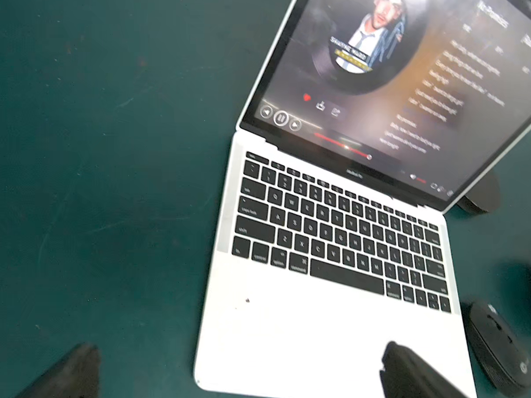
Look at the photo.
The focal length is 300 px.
- Should the hand be moved left or right to match up with the silver laptop at 421,61?
= right
- Should the hand be moved left or right to match up with the black mouse at 506,362?
= right
- Along the approach direction, how far must the gripper still advance to reach the black mouse at 506,362? Use mm.
= 147
